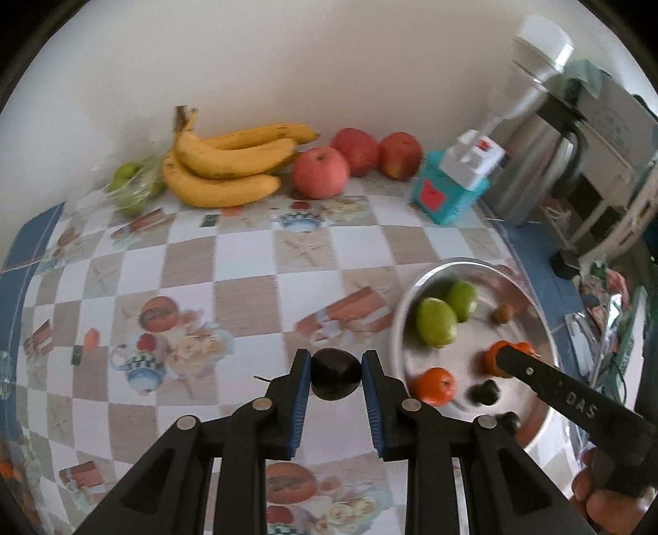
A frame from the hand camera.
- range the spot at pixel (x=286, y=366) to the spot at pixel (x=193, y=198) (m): 0.236
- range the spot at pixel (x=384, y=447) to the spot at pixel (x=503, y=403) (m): 0.245
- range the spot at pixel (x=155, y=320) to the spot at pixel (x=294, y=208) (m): 0.212
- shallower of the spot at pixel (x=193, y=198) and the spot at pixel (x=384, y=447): spot at pixel (x=384, y=447)
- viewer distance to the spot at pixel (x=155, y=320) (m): 0.212
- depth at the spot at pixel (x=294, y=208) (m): 0.307
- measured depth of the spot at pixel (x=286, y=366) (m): 0.214
